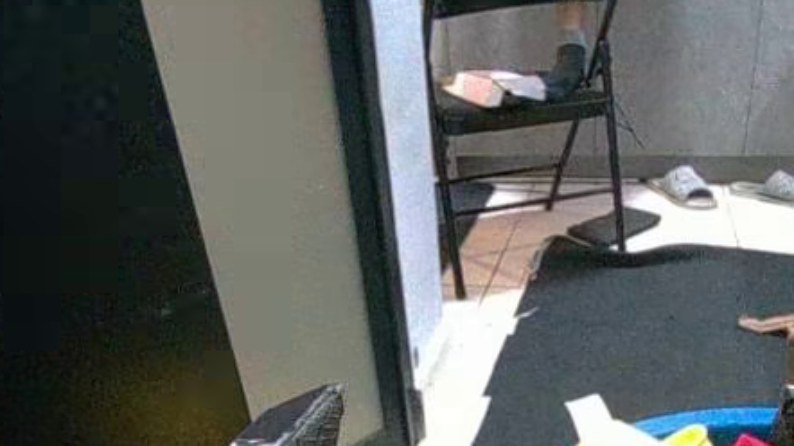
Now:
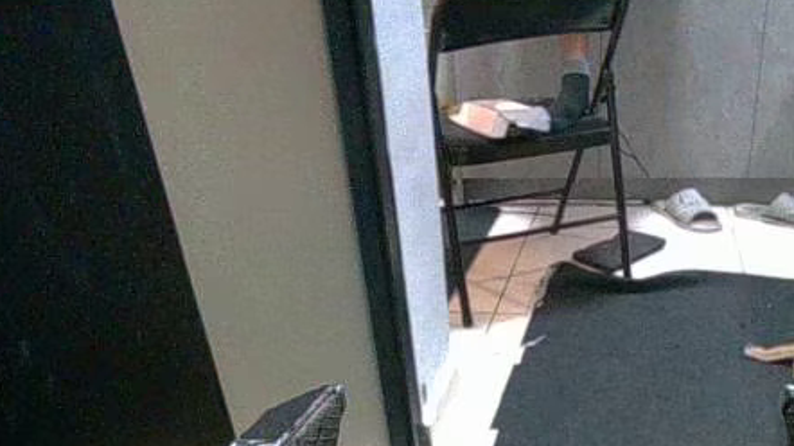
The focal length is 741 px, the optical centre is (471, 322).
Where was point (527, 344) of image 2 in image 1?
[520, 315]
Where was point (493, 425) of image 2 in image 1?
[485, 392]
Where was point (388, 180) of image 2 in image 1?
[381, 135]
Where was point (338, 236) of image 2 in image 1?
[329, 190]
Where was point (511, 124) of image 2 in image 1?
[506, 93]
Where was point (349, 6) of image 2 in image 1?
out of view
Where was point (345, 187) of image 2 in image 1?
[337, 140]
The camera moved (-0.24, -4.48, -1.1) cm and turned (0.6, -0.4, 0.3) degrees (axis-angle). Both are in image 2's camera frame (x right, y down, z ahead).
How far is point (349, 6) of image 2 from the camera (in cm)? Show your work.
In image 1: out of view, so can't triangulate
Depth by eye ≈ 83.6 cm
